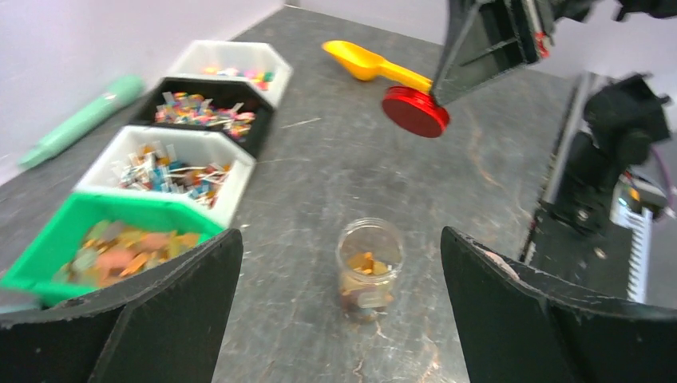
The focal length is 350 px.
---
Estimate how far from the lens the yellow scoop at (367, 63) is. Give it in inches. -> 25.2 inches
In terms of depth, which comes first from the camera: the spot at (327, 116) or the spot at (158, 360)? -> the spot at (158, 360)
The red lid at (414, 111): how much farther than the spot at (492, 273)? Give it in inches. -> 7.6 inches
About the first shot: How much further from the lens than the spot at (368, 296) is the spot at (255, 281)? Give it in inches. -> 3.3 inches
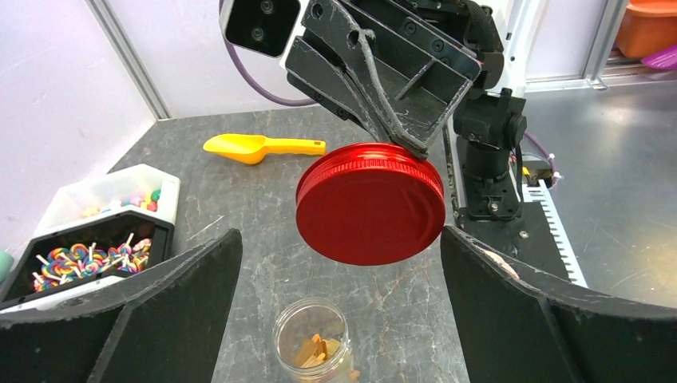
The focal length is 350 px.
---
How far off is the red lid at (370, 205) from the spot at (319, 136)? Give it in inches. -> 23.2 inches
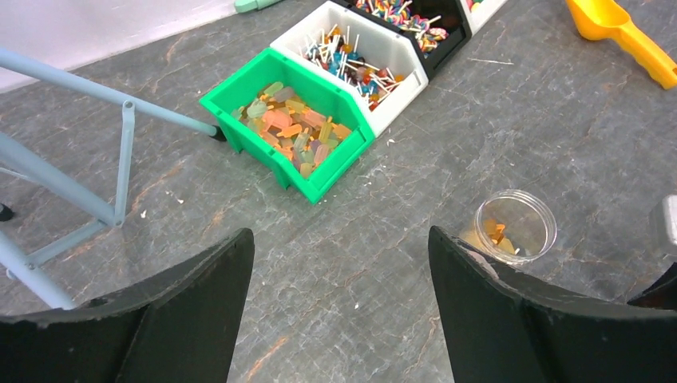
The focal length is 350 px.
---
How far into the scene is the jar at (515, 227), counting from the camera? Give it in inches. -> 13.1 inches
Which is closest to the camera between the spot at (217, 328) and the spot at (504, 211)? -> the spot at (217, 328)
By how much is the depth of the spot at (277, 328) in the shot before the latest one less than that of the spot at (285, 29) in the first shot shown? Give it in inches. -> 20.5 inches
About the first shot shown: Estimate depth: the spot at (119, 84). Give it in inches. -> 24.2 inches
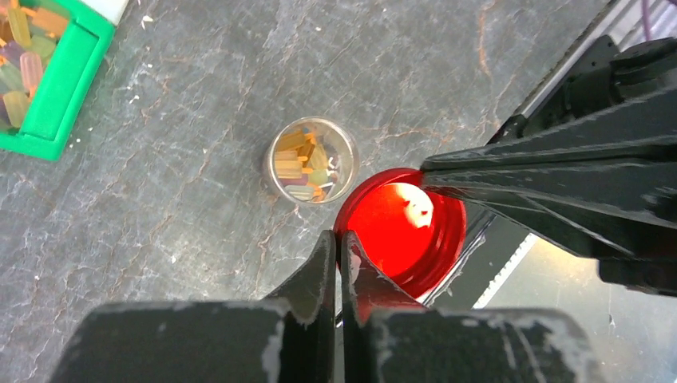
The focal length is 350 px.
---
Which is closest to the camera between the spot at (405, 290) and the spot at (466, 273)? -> the spot at (405, 290)
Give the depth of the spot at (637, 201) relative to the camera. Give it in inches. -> 3.7 inches
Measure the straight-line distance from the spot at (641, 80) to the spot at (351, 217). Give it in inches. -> 14.5 inches
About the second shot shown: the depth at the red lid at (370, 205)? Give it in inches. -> 5.3 inches
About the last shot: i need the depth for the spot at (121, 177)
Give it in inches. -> 12.1 inches
